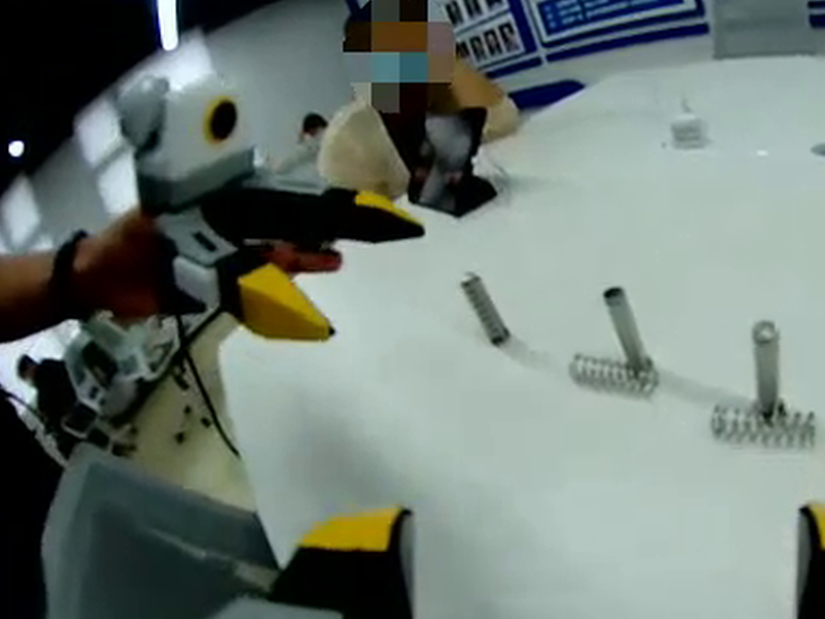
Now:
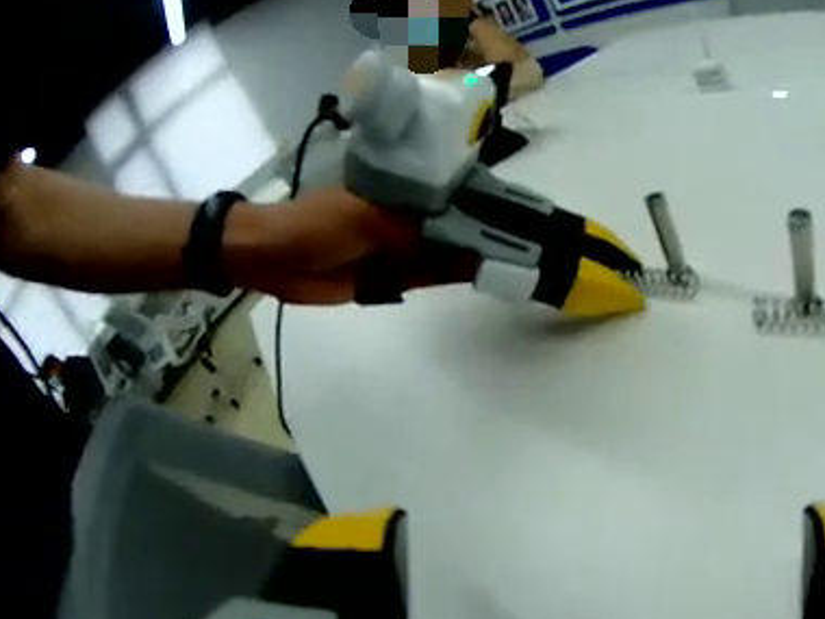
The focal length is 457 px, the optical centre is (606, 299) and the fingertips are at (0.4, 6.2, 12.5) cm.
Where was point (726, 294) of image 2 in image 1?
[684, 393]
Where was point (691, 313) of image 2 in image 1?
[648, 413]
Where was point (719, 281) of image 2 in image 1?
[678, 377]
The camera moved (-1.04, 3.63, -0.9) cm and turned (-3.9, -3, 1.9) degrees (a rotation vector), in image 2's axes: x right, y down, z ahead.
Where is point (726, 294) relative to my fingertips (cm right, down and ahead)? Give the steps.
Match in image 1: (684, 393)
Lens distortion: small
With the camera's turn undone = (684, 393) rotated by (3.9, 3, -1.9) degrees = (710, 359)
Shift in y = 359 - 294 = 65 px
Pixels from centre = 359 - 299 = 60 px
Depth = (focal length * move down - pixels from centre * move ahead) / shift = (457 * 3.63 - 60 * (-0.9)) / 65 = (1658.91 - (-54)) / 65 = 1712.91 / 65 = 26.4 cm
Right of the camera ≈ 7.1 cm
Down from the camera ≈ -0.3 cm
From the fingertips = (right, down, depth) - fingertips = (7.1, -0.3, 26.4) - (0.4, 6.2, 12.5) = (6.7, -6.5, 13.9) cm
Would the fingertips close on that exact spot? no
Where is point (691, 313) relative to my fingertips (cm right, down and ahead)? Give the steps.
Match in image 1: (648, 413)
Lens distortion: small
With the camera's turn undone = (648, 413) rotated by (3.9, 3, -1.9) degrees = (675, 379)
Shift in y = 379 - 313 = 66 px
Pixels from centre = 379 - 299 = 80 px
Depth = (focal length * move down - pixels from centre * move ahead) / shift = (457 * 3.63 - 80 * (-0.9)) / 66 = (1658.91 - (-72)) / 66 = 1730.91 / 66 = 26.2 cm
Right of the camera = (x - centre x) * depth / focal length = (691 - 606) * 26.2 / 457 = 4.9 cm
Down from the camera = (y - centre y) * depth / focal length = (313 - 299) * 26.2 / 457 = 0.8 cm
From the fingertips = (right, down, depth) - fingertips = (4.9, 0.8, 26.2) - (0.4, 6.2, 12.5) = (4.5, -5.4, 13.7) cm
Would the fingertips close on that exact spot? no
